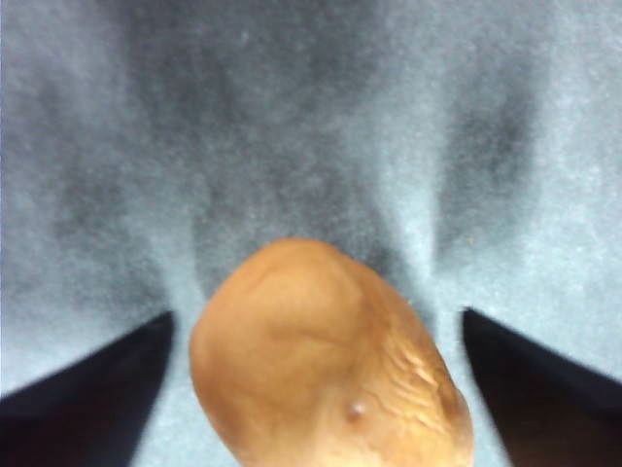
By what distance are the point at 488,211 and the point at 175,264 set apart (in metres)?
0.103

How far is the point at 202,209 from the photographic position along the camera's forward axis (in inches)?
5.01

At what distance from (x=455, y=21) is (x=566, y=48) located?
0.130ft

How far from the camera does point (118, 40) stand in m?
0.112

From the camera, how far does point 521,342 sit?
106 millimetres

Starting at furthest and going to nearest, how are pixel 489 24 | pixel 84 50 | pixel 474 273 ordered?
pixel 474 273, pixel 489 24, pixel 84 50

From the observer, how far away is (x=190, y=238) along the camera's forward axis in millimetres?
129

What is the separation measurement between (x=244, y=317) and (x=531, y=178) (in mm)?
109

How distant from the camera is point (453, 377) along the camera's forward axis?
163 millimetres

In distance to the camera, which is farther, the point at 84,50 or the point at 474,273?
the point at 474,273

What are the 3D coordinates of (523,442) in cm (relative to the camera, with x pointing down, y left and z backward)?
(4.8, -4.7, -10.2)

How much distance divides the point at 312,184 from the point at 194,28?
52 mm

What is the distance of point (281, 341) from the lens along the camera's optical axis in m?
0.094

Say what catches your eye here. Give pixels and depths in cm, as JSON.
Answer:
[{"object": "potato", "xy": [326, 365], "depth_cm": 9.4}]

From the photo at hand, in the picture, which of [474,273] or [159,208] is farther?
[474,273]

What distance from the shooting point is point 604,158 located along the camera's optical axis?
0.507 feet

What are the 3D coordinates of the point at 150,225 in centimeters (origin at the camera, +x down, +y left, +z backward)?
(-0.3, 4.8, -12.5)

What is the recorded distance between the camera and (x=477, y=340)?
120mm
